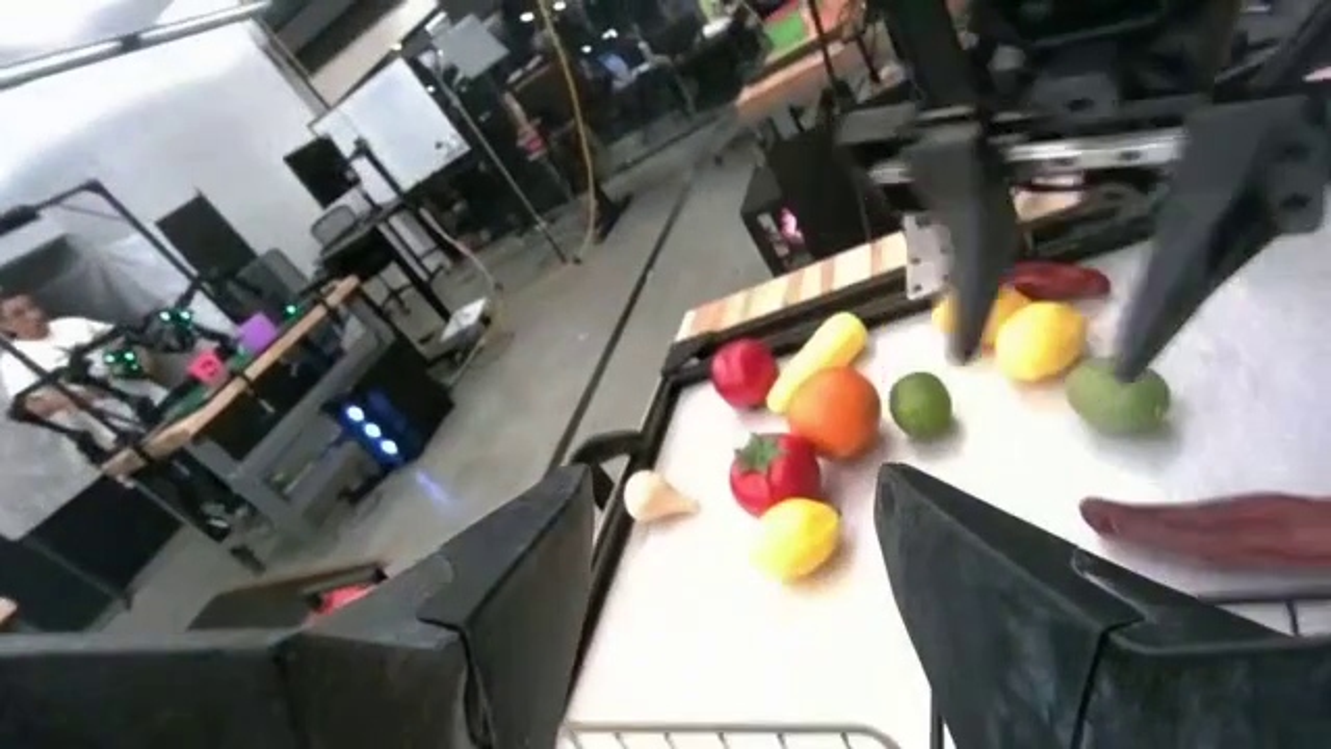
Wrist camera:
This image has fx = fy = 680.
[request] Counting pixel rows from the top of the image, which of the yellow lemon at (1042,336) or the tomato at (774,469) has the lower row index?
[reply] The yellow lemon
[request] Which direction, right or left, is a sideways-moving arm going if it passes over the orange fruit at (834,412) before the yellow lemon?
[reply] Right
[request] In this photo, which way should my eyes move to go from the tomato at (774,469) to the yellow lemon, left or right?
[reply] Right
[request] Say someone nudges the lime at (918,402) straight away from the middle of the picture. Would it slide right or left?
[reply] Right
